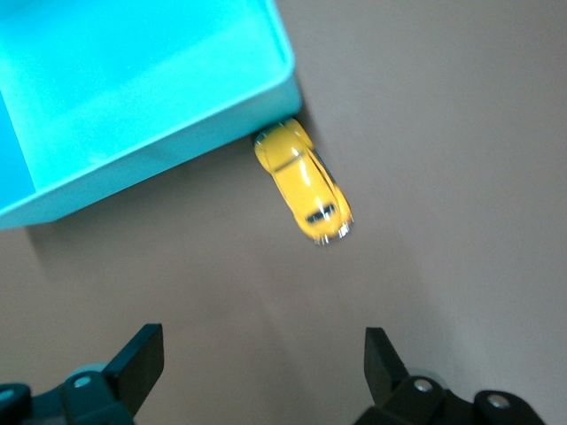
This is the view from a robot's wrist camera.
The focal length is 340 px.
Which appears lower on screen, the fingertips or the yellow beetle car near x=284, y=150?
The fingertips

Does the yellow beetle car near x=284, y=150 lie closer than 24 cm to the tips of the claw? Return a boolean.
True

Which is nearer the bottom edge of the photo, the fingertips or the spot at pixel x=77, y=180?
The fingertips

